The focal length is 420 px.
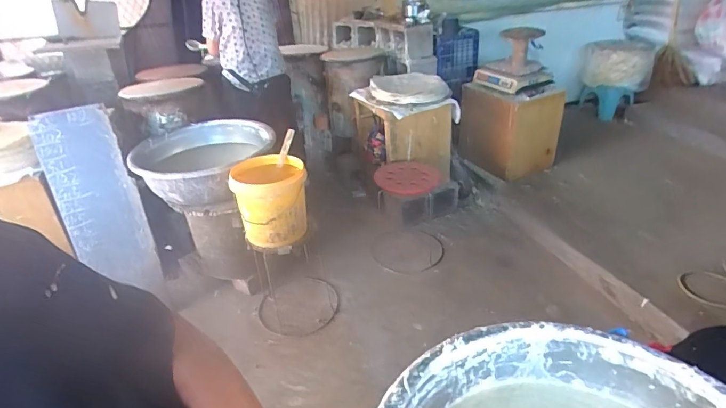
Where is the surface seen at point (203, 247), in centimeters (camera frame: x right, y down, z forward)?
(-71.0, 19.4, 185.5)

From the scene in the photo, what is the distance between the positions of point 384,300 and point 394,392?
120.3cm

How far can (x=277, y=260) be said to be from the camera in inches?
75.01

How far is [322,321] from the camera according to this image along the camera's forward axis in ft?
5.646

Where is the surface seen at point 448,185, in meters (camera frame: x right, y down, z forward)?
(0.470, -0.104, 2.284)

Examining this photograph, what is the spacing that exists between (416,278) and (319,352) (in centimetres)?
58.0

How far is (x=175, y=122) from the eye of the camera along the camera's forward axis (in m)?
1.840

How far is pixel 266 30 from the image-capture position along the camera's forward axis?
7.147 feet

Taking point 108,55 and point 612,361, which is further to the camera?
point 108,55

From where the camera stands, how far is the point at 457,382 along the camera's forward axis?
697 mm

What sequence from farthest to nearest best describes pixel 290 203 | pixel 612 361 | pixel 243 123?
pixel 243 123
pixel 290 203
pixel 612 361

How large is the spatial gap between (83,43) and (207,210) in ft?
5.065

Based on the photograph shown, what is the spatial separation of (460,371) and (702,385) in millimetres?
347

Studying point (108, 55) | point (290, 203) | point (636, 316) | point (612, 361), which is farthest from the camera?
point (108, 55)

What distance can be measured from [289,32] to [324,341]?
2016 millimetres

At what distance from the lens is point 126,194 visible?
165.2cm

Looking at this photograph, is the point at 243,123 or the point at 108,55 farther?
the point at 108,55

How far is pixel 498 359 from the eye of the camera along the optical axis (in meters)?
0.712

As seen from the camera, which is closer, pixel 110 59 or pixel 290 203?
pixel 290 203

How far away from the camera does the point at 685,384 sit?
0.628m

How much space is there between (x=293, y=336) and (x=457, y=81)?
1.996m

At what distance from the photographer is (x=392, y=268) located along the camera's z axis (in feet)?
6.367

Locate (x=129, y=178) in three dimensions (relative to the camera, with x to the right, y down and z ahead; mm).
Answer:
(-921, -100, 1639)
